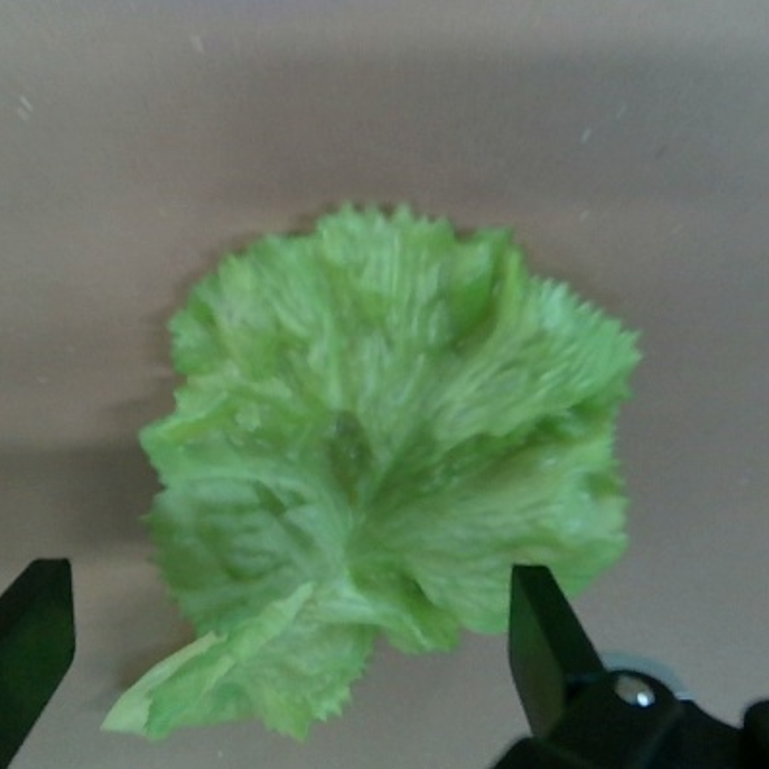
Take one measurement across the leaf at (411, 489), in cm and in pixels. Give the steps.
Physical size ≈ 11.3 cm
Endpoints: (147, 457), (624, 515)
Apparent size = sqrt((624 - 147)^2 + (515 - 457)^2) = 481 px
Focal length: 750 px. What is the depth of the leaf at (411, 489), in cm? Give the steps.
Depth = focal length * physical size / apparent size = 750 * 11.3 / 481 = 17.6 cm
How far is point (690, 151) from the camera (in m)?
0.168
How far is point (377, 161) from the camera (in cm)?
16.2
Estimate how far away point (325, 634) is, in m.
0.200
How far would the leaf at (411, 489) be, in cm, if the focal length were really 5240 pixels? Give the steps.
Depth = focal length * physical size / apparent size = 5240 * 11.3 / 481 = 123.1 cm
